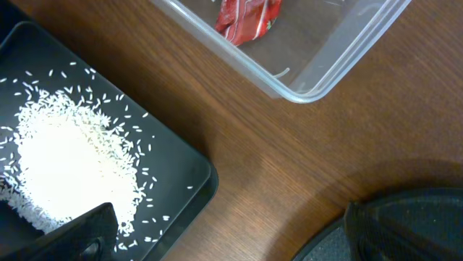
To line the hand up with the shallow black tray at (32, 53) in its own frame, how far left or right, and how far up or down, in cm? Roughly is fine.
Left 20 centimeters, then up 4 centimeters.
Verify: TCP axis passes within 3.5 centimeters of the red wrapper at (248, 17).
Nope.
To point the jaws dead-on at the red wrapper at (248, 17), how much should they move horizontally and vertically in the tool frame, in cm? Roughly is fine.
Right 2 centimeters, then up 7 centimeters.
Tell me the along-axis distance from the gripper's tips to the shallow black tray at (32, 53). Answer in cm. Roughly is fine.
18 centimeters.
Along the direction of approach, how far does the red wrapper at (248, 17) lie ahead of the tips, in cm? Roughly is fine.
17 centimeters.
